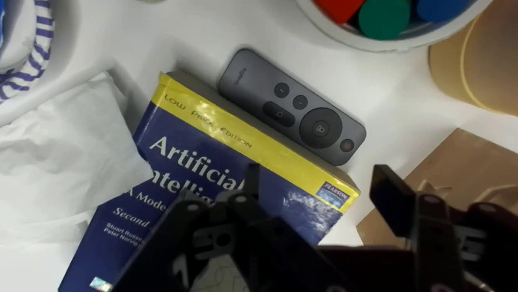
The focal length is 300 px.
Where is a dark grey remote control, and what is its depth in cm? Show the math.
Pixel: (259, 86)
Endpoints: (227, 65), (354, 152)
Size in pixels = √((354 - 227)² + (152 - 65)²) = 154 px
Real size ≈ 14.1 cm
Distance = focal length · real size / size in pixels = 300 · 14.1 / 154 = 27.5 cm
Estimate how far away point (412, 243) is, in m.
0.093
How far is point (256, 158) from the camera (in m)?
0.240
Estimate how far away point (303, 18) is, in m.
0.244
